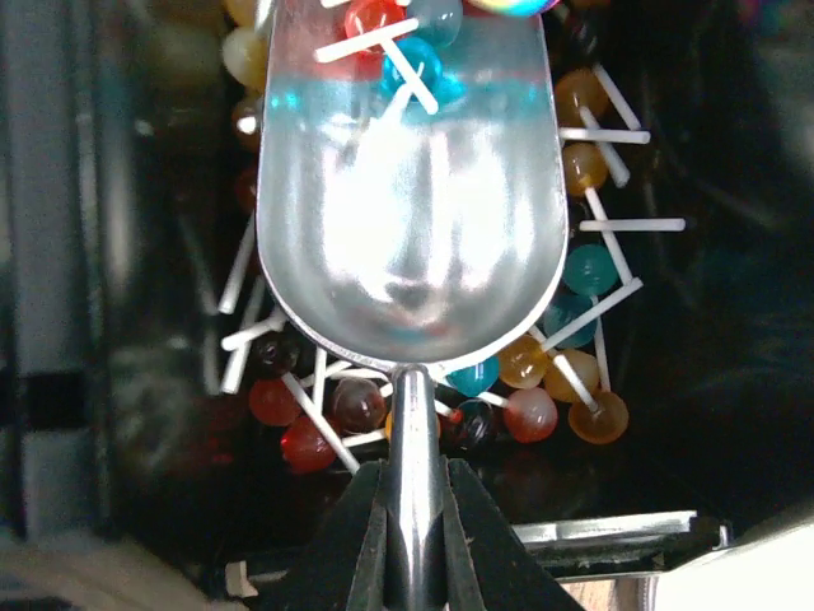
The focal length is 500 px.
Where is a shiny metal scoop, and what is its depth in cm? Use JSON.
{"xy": [411, 236], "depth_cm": 10.4}
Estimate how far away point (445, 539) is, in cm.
6.8
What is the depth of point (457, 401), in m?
0.130
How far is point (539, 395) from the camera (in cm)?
13.3
